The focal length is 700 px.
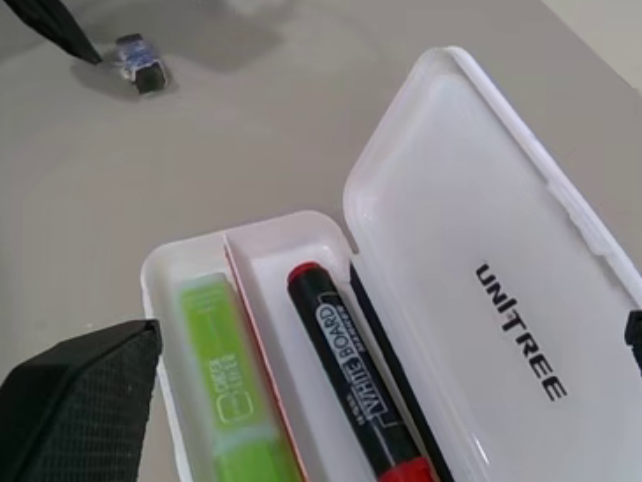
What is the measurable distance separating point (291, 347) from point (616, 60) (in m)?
0.28

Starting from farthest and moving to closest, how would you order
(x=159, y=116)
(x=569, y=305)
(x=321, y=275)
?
(x=159, y=116) > (x=321, y=275) > (x=569, y=305)

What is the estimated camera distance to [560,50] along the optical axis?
417 millimetres

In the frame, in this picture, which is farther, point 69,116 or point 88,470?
point 69,116

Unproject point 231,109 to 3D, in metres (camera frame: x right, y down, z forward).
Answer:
(-0.047, -0.069, 0.376)

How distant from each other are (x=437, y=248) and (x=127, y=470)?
0.624 ft

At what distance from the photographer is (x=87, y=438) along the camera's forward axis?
0.07 meters

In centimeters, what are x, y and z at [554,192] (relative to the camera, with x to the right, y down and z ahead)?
(7.1, -1.4, 20.9)

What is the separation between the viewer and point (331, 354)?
0.836 feet

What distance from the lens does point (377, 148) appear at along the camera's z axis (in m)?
0.29

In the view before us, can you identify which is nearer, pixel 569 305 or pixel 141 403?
pixel 141 403

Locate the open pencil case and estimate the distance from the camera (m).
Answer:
[491, 393], 0.232 m

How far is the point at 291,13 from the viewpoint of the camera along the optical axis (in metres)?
0.44

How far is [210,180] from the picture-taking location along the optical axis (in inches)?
13.47

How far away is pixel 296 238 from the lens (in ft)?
1.00

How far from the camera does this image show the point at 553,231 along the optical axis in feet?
0.71

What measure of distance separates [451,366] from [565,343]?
0.05 metres
